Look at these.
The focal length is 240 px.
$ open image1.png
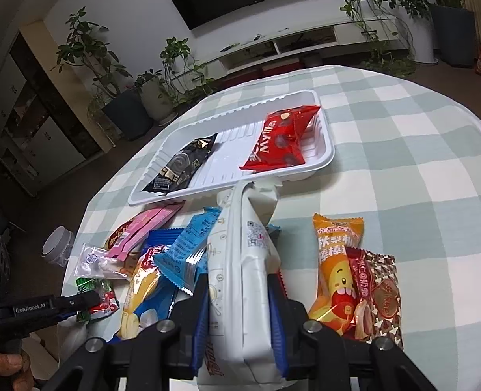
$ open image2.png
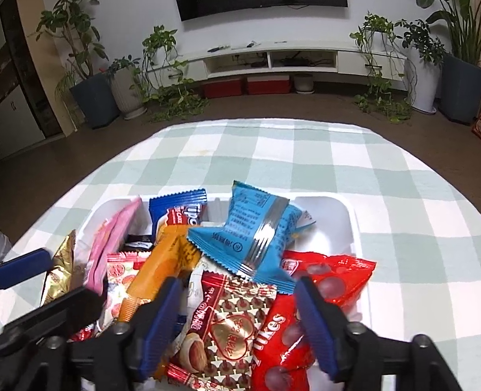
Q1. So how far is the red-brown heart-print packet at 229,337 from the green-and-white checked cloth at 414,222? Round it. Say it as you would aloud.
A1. eight inches

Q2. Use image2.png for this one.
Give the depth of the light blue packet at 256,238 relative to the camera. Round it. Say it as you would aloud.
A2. six inches

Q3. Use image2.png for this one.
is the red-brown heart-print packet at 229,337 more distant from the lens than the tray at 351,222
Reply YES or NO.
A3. NO

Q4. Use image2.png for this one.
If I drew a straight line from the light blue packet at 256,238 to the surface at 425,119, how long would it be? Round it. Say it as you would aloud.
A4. seventy-six inches

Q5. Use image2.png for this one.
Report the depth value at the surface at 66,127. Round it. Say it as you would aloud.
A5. ninety inches

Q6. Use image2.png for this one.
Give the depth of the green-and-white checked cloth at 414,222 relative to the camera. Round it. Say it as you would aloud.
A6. eight inches

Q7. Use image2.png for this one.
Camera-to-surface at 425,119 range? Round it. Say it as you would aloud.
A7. fifty-three inches

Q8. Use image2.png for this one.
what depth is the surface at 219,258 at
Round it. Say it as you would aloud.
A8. six inches

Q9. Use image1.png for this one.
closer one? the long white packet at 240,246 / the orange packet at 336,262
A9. the long white packet

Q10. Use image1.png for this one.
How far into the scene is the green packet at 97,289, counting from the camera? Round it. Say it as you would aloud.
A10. nine inches

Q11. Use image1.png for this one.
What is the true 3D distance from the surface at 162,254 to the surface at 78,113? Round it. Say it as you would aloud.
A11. one hundred twenty-five inches

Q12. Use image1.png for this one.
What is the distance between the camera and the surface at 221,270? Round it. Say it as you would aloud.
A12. four inches

